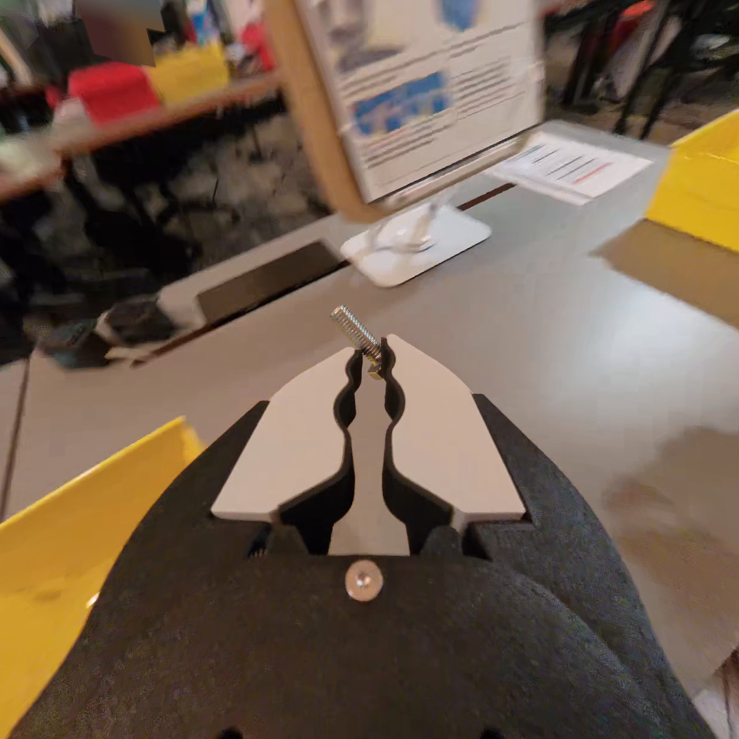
<question>Which one's further back, the poster board at (x=420, y=100) or the surface at (x=207, y=330)?</question>
<answer>surface at (x=207, y=330)</answer>
<question>Would you say the small silver threaded bolt at (x=357, y=331) lies more than 24 centimeters from where the camera is?</question>
<answer>No.</answer>
<question>I'd like to know the distance between the grey table at (x=540, y=340) and the poster board at (x=420, y=100). Give it in centimetres.</question>
<answer>31.5</answer>
